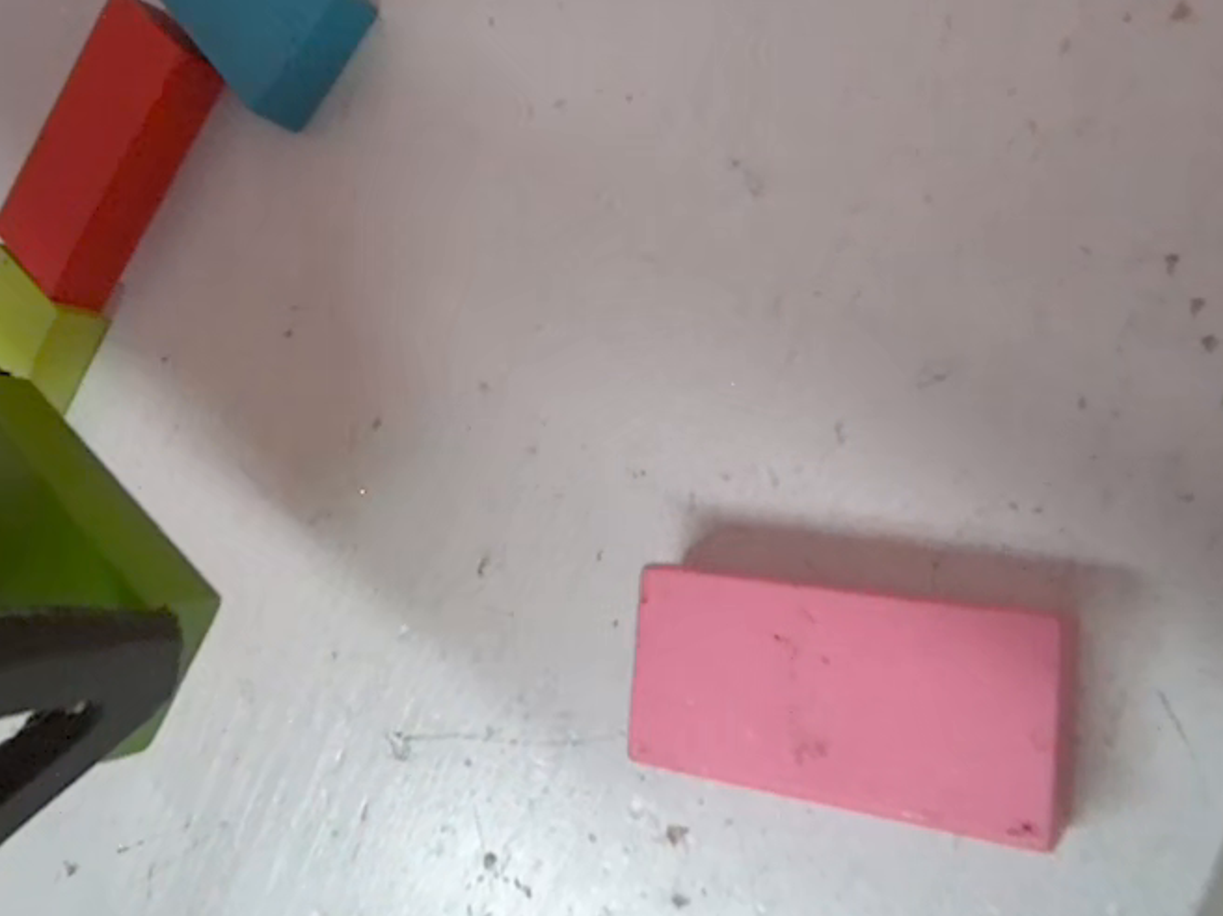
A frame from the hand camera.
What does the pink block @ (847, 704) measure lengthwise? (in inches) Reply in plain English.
In real life, the pink block @ (847, 704) is about 2.4in long.
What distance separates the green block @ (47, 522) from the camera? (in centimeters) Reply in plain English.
The green block @ (47, 522) has a depth from the camera of 20.2cm.
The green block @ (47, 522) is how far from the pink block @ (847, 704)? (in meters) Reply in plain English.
A string stretched from the pink block @ (847, 704) to the green block @ (47, 522) would measure 0.126m.
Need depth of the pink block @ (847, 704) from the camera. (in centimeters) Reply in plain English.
Along the camera's viewing axis, the pink block @ (847, 704) is 17.7cm out.
